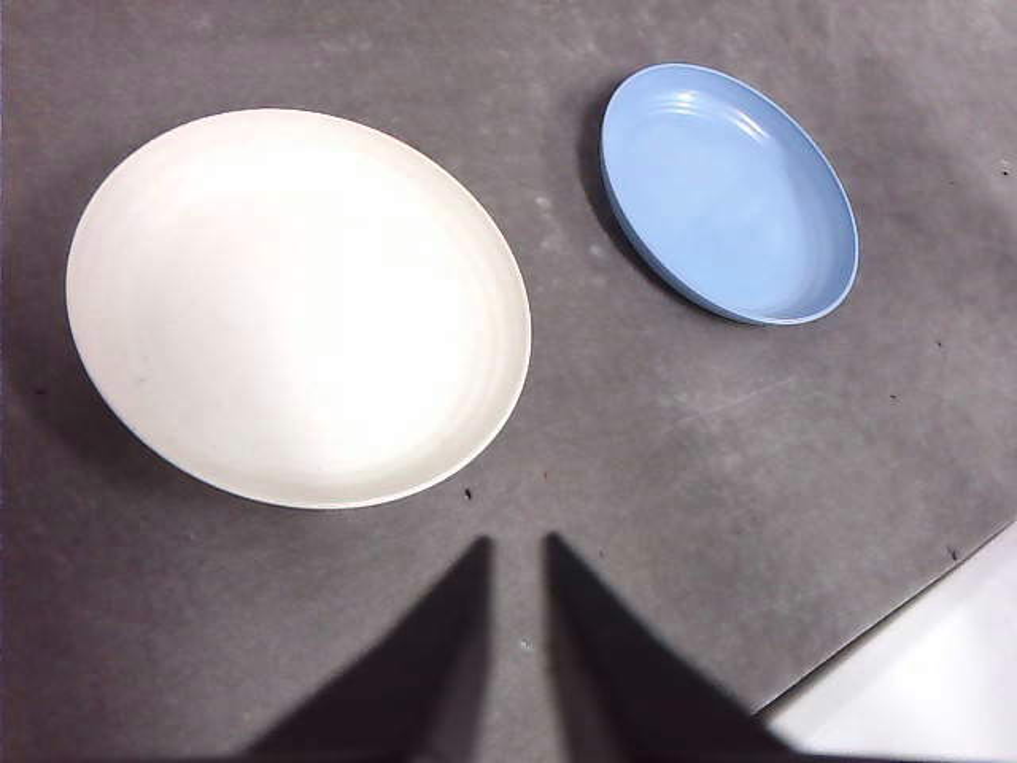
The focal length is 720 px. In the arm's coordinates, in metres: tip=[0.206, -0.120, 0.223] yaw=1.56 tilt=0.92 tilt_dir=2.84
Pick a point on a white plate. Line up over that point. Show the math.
White plate: at (299, 304)
Spot straight below the gripper: (348, 689)
Offset right in the picture ~ -0.044 m
Offset up in the picture ~ 0.168 m
Picture right, in the arm's axes = (cos(yaw), sin(yaw)) = (cos(1.56), sin(1.56)) = (0.011, 1.000)
Picture up, in the arm's axes = (-sin(yaw), cos(yaw)) = (-1.000, 0.011)
Move = offset right * picture right + offset up * picture up = -0.044 * (0.011, 1.000) + 0.168 * (-1.000, 0.011) = (-0.168, -0.042) m
Target = tip + move = (0.206, -0.120) + (-0.168, -0.042) = (0.038, -0.162) m
Distance to move = sqrt((-0.168)**2 + (-0.042)**2) = 0.173 m
Lined up already (within 0.02 m)? 0.173 >= 0.02, so no
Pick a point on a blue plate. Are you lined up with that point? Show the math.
Blue plate: at (730, 191)
Spot straight below the gripper: (348, 689)
Offset right in the picture ~ 0.223 m
Offset up in the picture ~ 0.323 m
Picture right, in the arm's axes = (cos(yaw), sin(yaw)) = (cos(1.56), sin(1.56)) = (0.011, 1.000)
Picture up, in the arm's axes = (-sin(yaw), cos(yaw)) = (-1.000, 0.011)
Move = offset right * picture right + offset up * picture up = 0.223 * (0.011, 1.000) + 0.323 * (-1.000, 0.011) = (-0.321, 0.227) m
Target = tip + move = (0.206, -0.120) + (-0.321, 0.227) = (-0.115, 0.107) m
Distance to move = sqrt((-0.321)**2 + 0.227**2) = 0.393 m
Lined up (within 0.02 m)? 0.393 >= 0.02, so no
